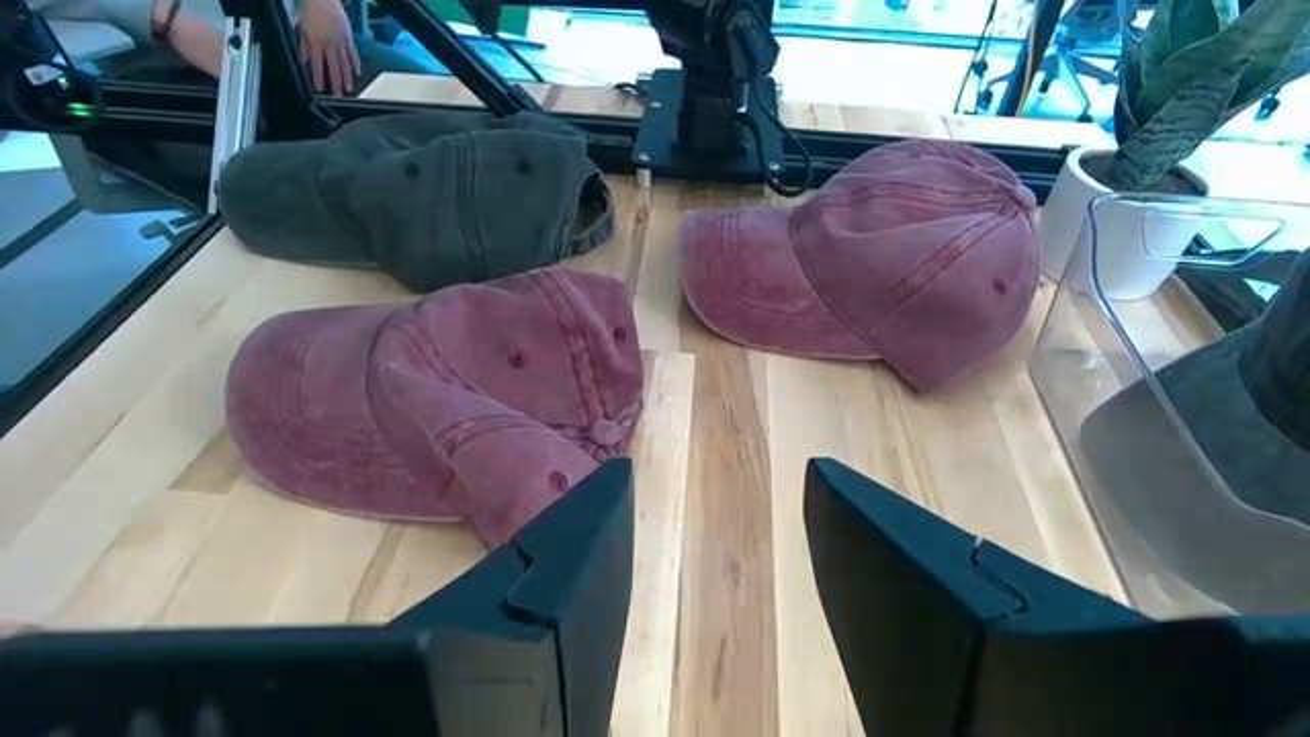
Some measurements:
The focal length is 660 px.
As a shutter curtain closes across the frame starting from the right, which is hidden last, the hat located at x=885, y=273 or the grey cap located at x=447, y=197?
Answer:
the grey cap
If the grey cap located at x=447, y=197 were pushed straight toward the hat located at x=885, y=273, which way would it move from the camera's view, right or left?
Answer:
right
